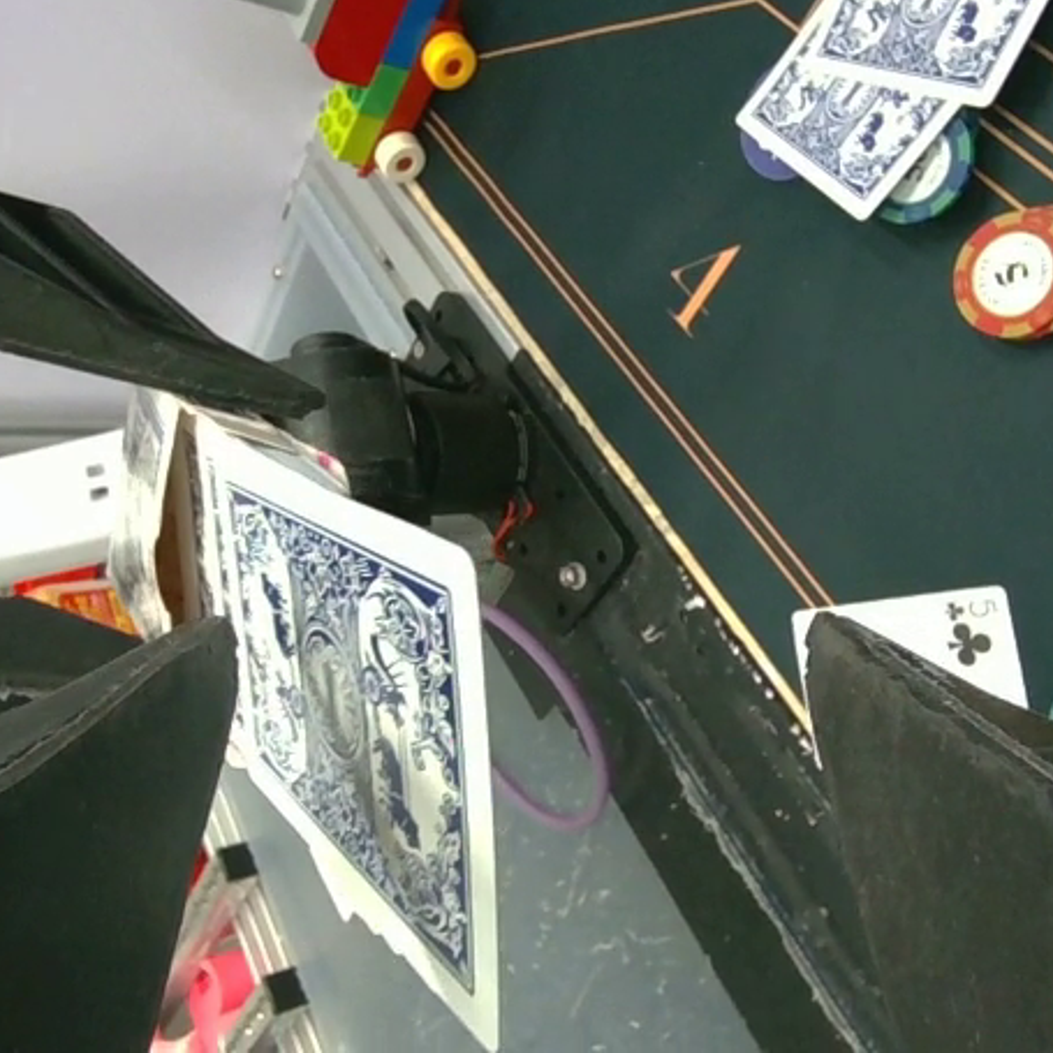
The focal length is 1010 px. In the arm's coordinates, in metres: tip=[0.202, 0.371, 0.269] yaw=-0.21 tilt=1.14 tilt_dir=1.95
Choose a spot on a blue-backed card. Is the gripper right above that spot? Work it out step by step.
Blue-backed card: at (350, 591)
Going straight down, the gripper lands at: (510, 688)
Gap right in the image ≈ -0.002 m
Gap up in the image ≈ 0.015 m
Image right, in the arm's axes = (cos(yaw), sin(yaw)) = (cos(-0.21), sin(-0.21)) = (0.978, -0.208)
Image up, in the arm's axes = (-sin(yaw), cos(yaw)) = (0.208, 0.978)
Move = gap right × image right + gap up × image up = -0.002 × (0.978, -0.208) + 0.015 × (0.208, 0.978) = (0.001, 0.015) m
Target = tip + move = (0.202, 0.371) + (0.001, 0.015) = (0.203, 0.386) m
Distance to move = √(0.001² + 0.015²) = 0.015 m
Lined up (within 0.02 m)? 0.015 < 0.02, so yes
